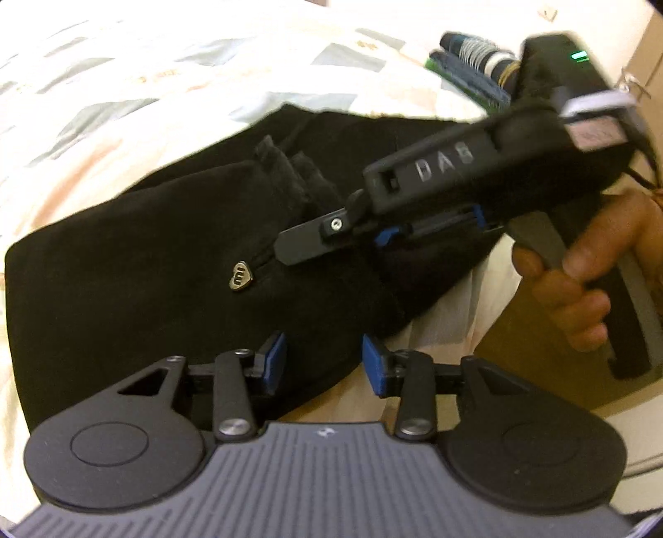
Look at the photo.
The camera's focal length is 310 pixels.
Prompt: Kindly provide the distance between the black garment at pixel x=174, y=256 and the patterned bedsheet at pixel x=124, y=94. Give it in millimeters. Leave out the unit.
Response: 324

Prompt: What depth would a depth sensor at the camera report for the spot at x=254, y=319 in millimeters? Leave out the unit.
Response: 184

Prompt: The spot at x=254, y=319 to the small metal heart badge at pixel x=243, y=281, how far in millimeters? Leave out the unit.
Response: 25

Prompt: depth of the spot at x=196, y=466
Give it in millimeters. Leave out the unit.
Response: 47

Prompt: Measure the spot at x=197, y=25 to the spot at x=262, y=111, straight line. Give it in millimeters. Leave out the unit.
Response: 496

Prompt: I need to know: is the small metal heart badge at pixel x=243, y=281 over 300 millimetres from the camera? Write 1 for yes and 0 for no.
Response: 0

Prompt: Compared with the patterned bedsheet at pixel x=124, y=94, is the black garment at pixel x=174, y=256 closer to the camera? Write 1 for yes and 0 for no.
Response: 1

